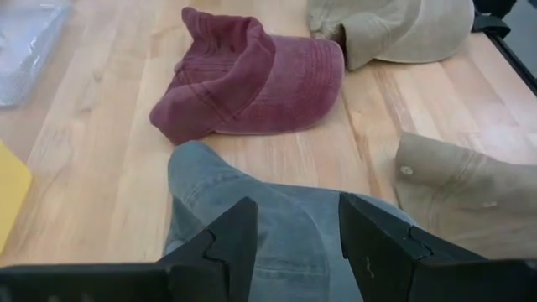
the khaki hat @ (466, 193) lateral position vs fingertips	5.8 inches right
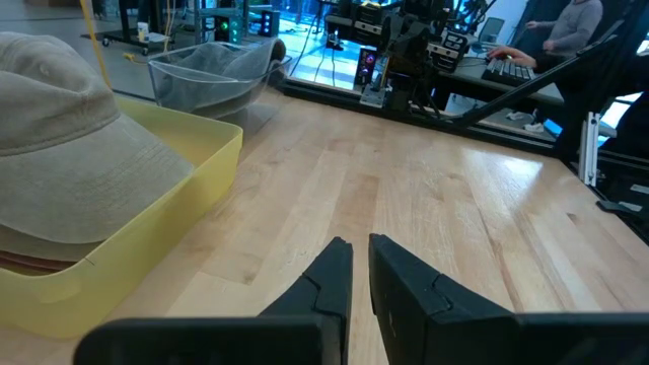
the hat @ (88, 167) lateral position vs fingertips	7.1 inches left
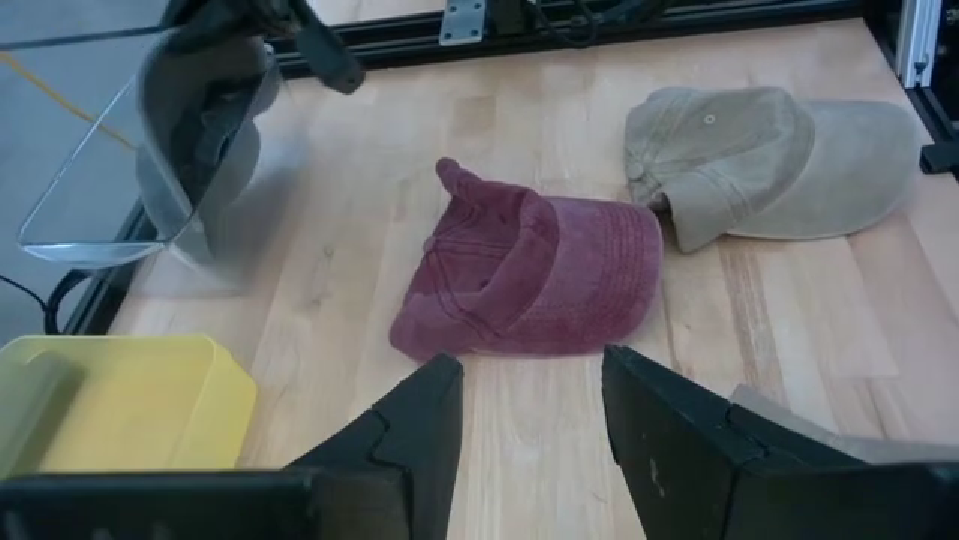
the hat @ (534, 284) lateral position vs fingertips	1.0 inches right
